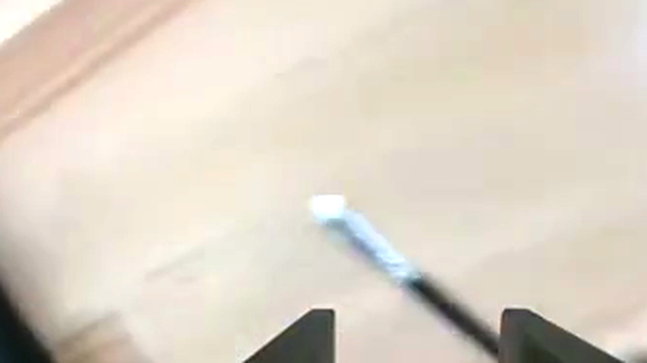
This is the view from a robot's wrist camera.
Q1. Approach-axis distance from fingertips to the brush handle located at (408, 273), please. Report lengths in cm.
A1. 8.7 cm

